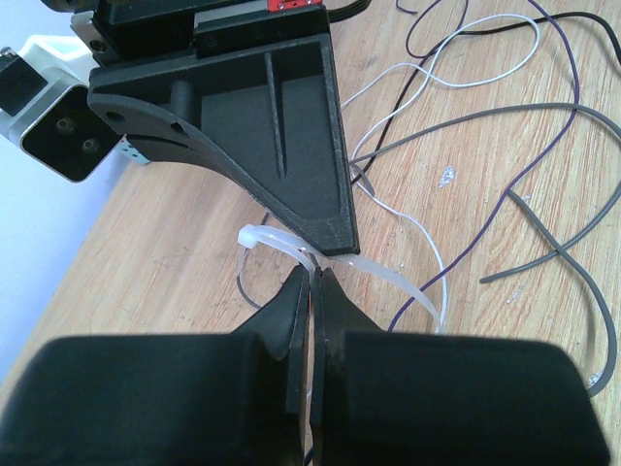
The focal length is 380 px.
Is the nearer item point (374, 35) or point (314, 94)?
point (314, 94)

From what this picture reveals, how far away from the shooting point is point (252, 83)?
0.152 meters

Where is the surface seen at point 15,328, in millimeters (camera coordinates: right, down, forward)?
(-431, 137, 546)

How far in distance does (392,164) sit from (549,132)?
104mm

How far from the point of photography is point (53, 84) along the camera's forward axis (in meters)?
0.172

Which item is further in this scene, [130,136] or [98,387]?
[130,136]

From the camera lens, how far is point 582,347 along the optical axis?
0.173 m

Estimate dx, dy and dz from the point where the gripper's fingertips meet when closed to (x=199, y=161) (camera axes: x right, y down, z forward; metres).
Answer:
(-0.046, -0.052, 0.028)

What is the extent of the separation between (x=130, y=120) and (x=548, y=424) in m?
0.170

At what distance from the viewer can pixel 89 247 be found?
54.3 centimetres

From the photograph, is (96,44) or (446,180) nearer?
(96,44)

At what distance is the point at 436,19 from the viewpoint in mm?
340

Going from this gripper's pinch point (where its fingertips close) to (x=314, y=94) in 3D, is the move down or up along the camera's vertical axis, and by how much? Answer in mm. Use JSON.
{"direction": "up", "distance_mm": 72}

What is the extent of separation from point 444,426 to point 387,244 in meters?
0.235

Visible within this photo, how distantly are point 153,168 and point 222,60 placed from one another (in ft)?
1.457

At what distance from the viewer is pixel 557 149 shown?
22.3 centimetres

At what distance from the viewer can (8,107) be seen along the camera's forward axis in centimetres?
16.5

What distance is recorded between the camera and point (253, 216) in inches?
14.13

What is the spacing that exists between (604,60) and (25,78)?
31.7 cm

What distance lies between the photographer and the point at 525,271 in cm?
20.2

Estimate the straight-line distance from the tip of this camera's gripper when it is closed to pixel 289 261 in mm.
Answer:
157

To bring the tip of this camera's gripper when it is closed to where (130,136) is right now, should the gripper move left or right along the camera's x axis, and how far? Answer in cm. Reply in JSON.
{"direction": "left", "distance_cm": 7.7}

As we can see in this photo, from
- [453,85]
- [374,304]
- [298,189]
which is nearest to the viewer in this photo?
[298,189]

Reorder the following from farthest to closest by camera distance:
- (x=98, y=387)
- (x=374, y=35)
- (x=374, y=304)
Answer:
(x=374, y=35), (x=374, y=304), (x=98, y=387)

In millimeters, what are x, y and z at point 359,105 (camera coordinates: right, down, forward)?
(44, -118, 347)

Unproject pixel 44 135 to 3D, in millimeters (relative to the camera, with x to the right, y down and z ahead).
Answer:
(-123, -46, 174)

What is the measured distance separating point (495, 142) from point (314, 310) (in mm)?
210
